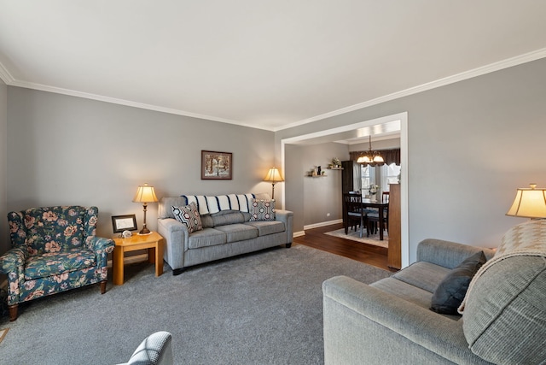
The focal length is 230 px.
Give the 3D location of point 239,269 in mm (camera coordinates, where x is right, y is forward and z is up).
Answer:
(-462, 3215, -1193)

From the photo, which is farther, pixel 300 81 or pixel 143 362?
pixel 300 81

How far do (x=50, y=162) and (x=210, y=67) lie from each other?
96.6 inches

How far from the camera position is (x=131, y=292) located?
2.56 meters

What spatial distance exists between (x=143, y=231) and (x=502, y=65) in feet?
15.2

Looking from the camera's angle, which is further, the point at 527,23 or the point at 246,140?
the point at 246,140

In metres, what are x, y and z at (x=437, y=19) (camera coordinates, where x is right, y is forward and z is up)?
(1.22, 1.73, 1.21)

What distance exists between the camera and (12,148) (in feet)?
9.15

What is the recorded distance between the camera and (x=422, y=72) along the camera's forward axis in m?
2.59

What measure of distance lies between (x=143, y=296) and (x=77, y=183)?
186cm

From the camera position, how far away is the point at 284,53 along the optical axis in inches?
86.9

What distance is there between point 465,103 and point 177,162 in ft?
13.3

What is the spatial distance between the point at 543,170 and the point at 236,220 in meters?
3.81

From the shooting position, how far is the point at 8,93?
2766 millimetres

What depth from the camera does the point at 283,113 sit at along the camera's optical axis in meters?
4.09

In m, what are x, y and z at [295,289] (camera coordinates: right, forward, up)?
(0.25, 2.63, -1.20)

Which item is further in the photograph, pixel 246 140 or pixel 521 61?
pixel 246 140

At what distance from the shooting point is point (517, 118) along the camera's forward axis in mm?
2338

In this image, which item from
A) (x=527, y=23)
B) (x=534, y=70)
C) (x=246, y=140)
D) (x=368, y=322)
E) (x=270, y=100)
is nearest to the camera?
(x=368, y=322)

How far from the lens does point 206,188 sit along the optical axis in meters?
4.35

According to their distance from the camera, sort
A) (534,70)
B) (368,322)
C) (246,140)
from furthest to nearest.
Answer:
(246,140), (534,70), (368,322)

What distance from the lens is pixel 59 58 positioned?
229 cm

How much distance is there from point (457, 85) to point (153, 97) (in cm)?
389
